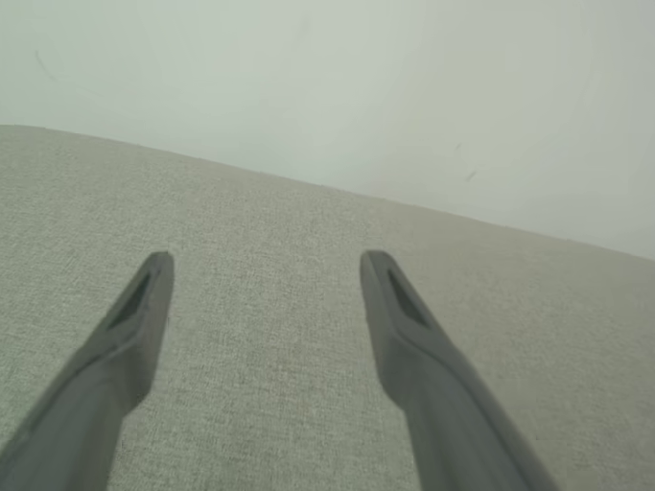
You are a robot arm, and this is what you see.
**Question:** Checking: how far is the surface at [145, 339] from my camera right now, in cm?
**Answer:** Approximately 8.1 cm.

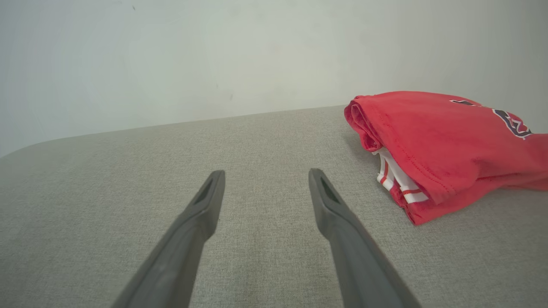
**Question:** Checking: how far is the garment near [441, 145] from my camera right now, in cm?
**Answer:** Approximately 19.8 cm.

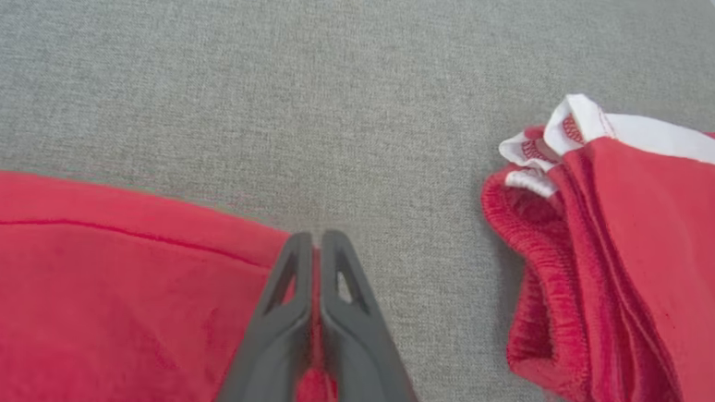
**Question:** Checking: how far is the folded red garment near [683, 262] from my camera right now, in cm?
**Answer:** Approximately 15.7 cm.

